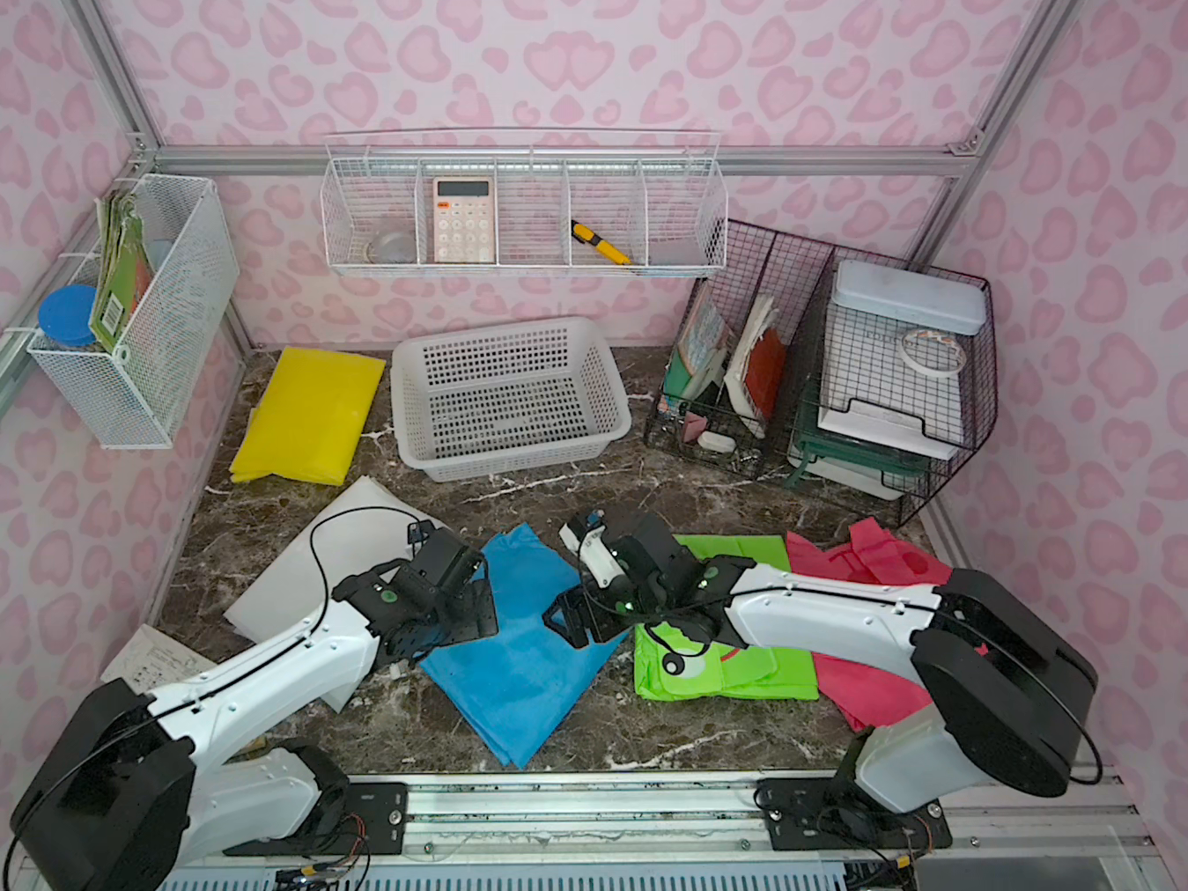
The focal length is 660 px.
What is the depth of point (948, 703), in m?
0.451
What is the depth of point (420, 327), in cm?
124.7
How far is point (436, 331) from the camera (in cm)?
124.0
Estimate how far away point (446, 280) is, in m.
1.170
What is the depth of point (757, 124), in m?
0.960
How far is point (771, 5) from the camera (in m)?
0.842
